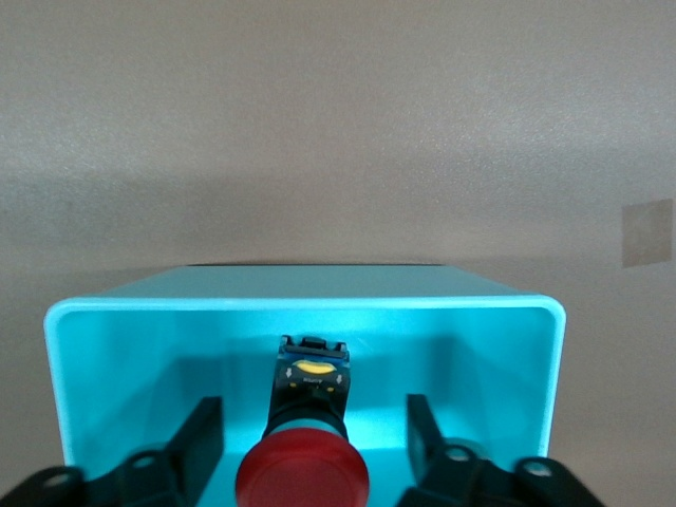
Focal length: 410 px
the cyan box located at (306, 304) camera distance (metres): 0.111
lens-to-red button located at (304, 482) distance (metres): 0.108
camera-to-point (519, 492) distance (metres): 0.100
point (150, 267) distance from lens (metres): 0.174
point (156, 121) depth value (metres): 0.162
point (138, 154) depth (from camera) (metres): 0.164
point (175, 396) distance to camera (metres): 0.182
